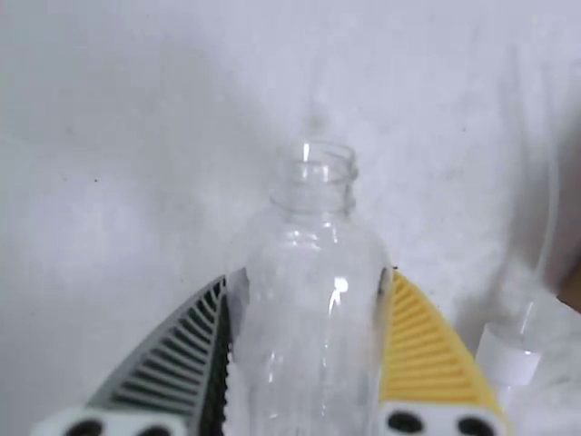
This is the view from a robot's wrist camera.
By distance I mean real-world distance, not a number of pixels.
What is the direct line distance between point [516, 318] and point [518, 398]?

3.9 centimetres

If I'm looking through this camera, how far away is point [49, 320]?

17.2 centimetres

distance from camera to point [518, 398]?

18.6 centimetres

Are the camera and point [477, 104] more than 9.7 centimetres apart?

Yes

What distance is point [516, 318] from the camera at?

17.9 centimetres

